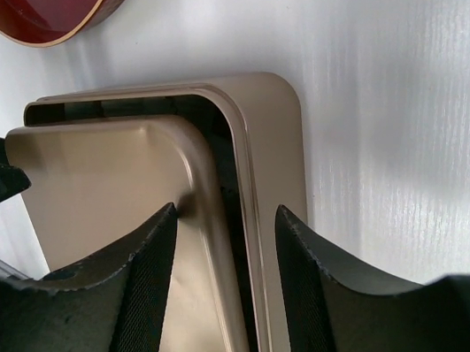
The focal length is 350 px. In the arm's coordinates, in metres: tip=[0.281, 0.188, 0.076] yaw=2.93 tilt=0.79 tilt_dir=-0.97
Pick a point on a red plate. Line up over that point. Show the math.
Red plate: at (38, 2)
Going straight down, the gripper lands at: (224, 213)
Gap right in the picture ≈ -0.231 m
Gap up in the picture ≈ 0.100 m
Picture right, in the arm's axes = (cos(yaw), sin(yaw)) = (cos(2.93), sin(2.93)) = (-0.978, 0.210)
Picture up, in the arm's axes = (-sin(yaw), cos(yaw)) = (-0.210, -0.978)
Move = gap right × picture right + gap up × picture up = -0.231 × (-0.978, 0.210) + 0.100 × (-0.210, -0.978) = (0.205, -0.146) m
Goal = tip + move = (0.281, 0.188) + (0.205, -0.146) = (0.486, 0.042) m
Distance to move = √(0.205² + (-0.146)²) = 0.252 m
Lined up to begin with (within 0.02 m)? 0.252 ≥ 0.02, so no
